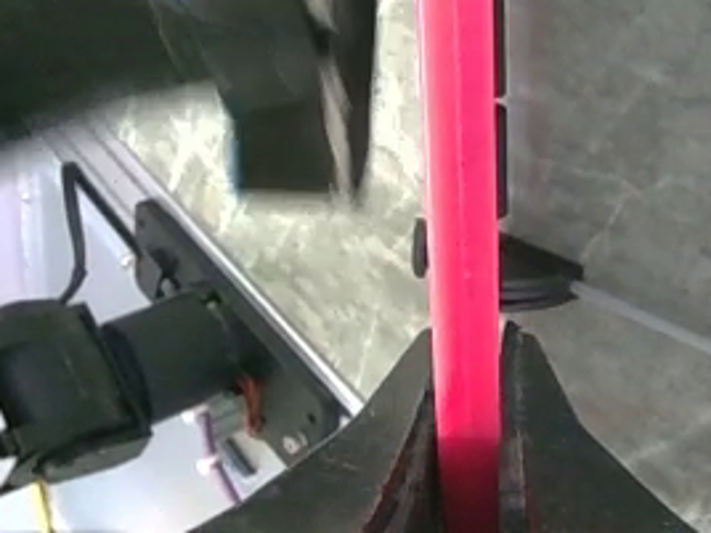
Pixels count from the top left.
So how far is the point at (184,486) from the point at (537,449) (cm)? Leave out the unit.
68.0

Tell me the distance from the viewpoint to the point at (205,515). Give it in cm. Leave out the unit.
73.5

Please report the distance between the lens and the point at (531,173). Give it in cm. Leave out the unit.
37.7

Which is nearer in depth, the point at (460,330) or the point at (608,271)?
point at (460,330)

Is the point at (537,449) further away from the camera than the point at (184,486)? (yes/no)
No.

How much distance separates the camera from the point at (226,200) (cm)? Leave out the unit.
58.4

